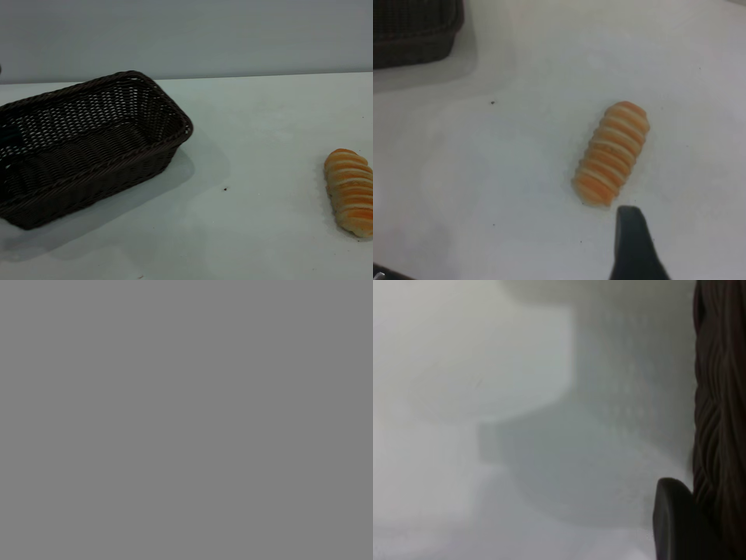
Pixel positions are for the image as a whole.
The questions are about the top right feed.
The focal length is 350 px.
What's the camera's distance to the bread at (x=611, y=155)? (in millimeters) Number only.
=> 425
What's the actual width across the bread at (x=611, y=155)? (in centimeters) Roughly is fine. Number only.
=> 6
